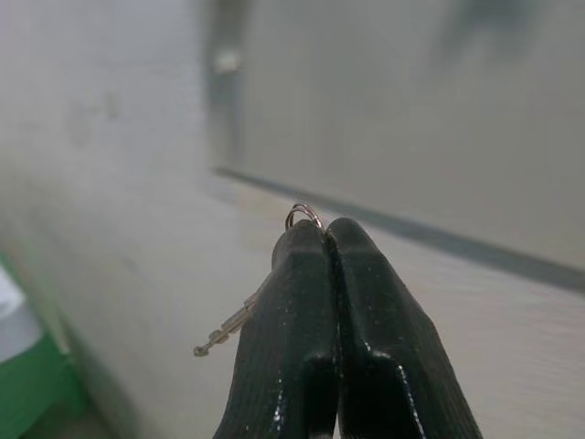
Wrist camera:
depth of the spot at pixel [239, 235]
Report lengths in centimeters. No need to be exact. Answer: 28 centimeters
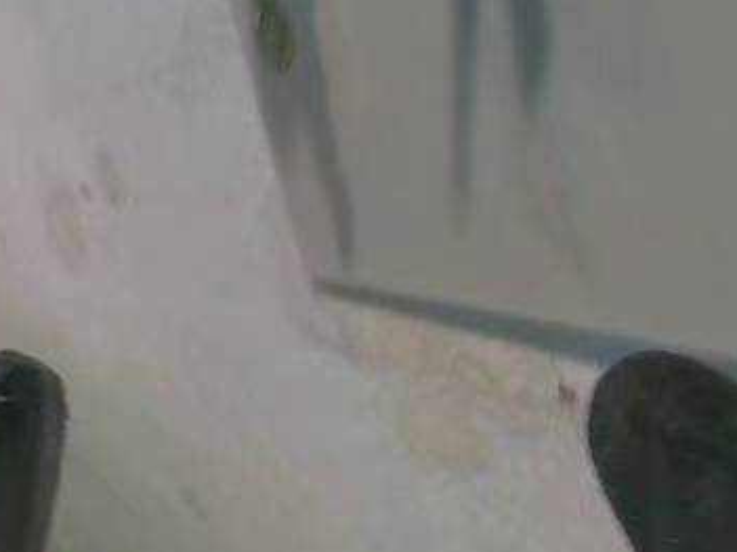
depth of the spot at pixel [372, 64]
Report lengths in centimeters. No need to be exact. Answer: 18 centimeters
